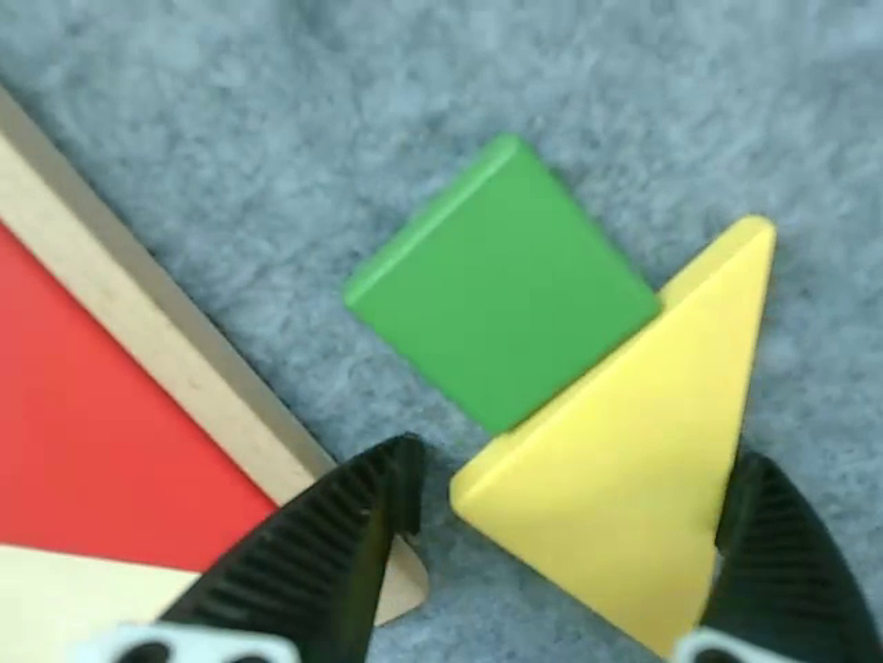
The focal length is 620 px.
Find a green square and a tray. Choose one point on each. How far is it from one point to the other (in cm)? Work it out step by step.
Green square: pixel (504, 283), depth ≈ 9.1 cm
Tray: pixel (180, 366), depth ≈ 9.8 cm
Difference in the image plane ≈ 5.2 cm
Depth difference = 9.8 - 9.1 = 0.7 cm
Total distance = sqrt(difference in the image plane^2 + depth difference^2) = sqrt(5.2^2 + 0.7^2) = 5.2 cm
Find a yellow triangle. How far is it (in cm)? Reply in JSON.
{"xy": [635, 463], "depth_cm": 10.5}
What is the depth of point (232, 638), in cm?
7.2
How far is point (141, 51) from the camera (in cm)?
8.8
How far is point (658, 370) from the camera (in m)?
0.097
